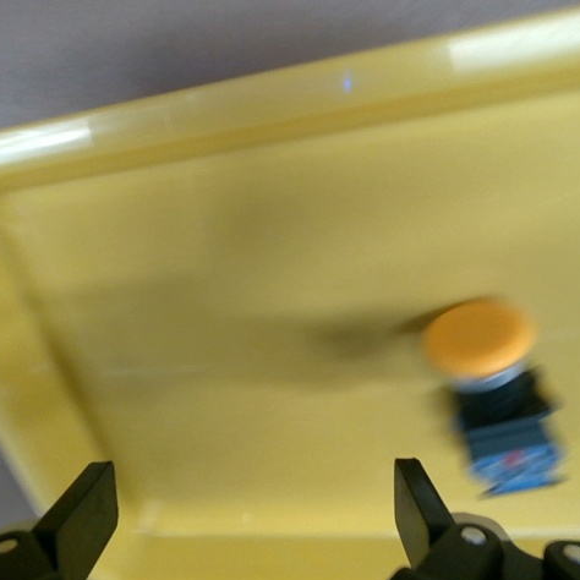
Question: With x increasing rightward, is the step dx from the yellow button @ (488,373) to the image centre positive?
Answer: no

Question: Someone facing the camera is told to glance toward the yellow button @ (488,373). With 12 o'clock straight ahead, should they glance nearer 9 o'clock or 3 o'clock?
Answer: 9 o'clock

